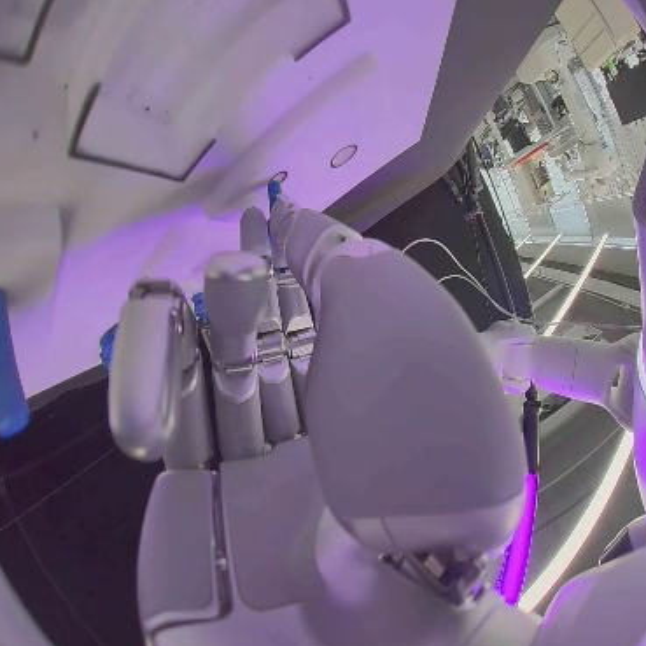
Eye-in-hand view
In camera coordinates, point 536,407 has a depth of 0.472m.
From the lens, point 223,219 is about 0.141m away.
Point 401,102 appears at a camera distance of 0.128m.
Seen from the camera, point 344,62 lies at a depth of 0.077m.
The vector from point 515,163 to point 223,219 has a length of 3.285m.
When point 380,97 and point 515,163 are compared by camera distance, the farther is point 515,163.
